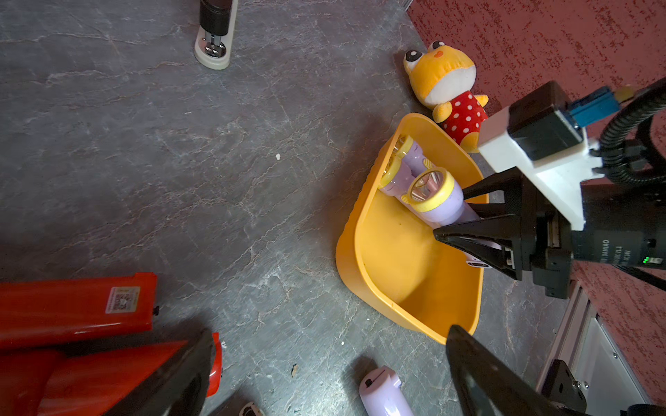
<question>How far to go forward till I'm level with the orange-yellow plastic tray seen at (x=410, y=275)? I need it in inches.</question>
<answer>The orange-yellow plastic tray seen at (x=410, y=275) is 6.7 inches ahead.</answer>
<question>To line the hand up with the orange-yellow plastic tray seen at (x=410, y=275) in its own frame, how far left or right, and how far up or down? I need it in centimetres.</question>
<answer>In the end effector's frame, pointing the fingers straight at the orange-yellow plastic tray seen at (x=410, y=275) calls for a shift of 10.3 centimetres to the right and 12.3 centimetres down.</answer>
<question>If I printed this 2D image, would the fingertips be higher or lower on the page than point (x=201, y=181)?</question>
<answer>The fingertips are lower in the 2D image.</answer>
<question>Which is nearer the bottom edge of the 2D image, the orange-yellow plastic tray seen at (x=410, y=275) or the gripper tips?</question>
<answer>The gripper tips are closer to the bottom edge than the orange-yellow plastic tray seen at (x=410, y=275).</answer>
